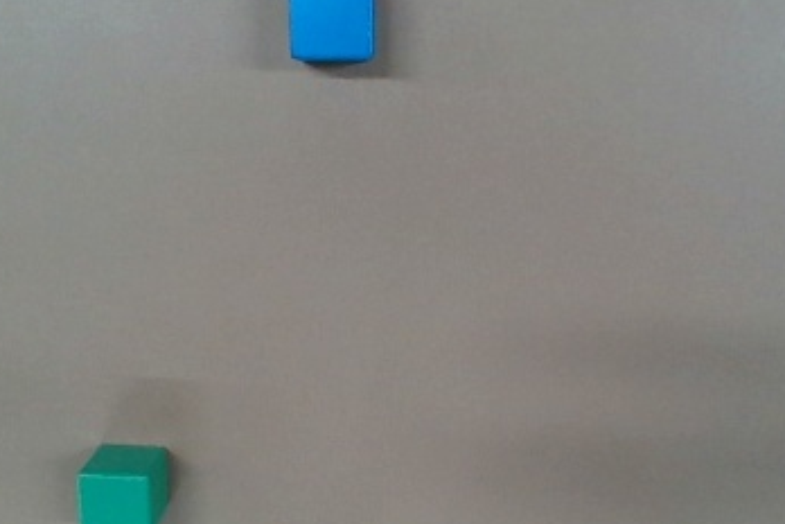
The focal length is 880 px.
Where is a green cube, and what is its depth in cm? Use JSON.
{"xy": [125, 475], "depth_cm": 59.7}
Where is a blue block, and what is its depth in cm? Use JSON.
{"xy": [332, 5], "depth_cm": 51.8}
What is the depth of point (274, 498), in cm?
65.2
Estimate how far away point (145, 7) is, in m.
0.561
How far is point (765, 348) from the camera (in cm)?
62.8
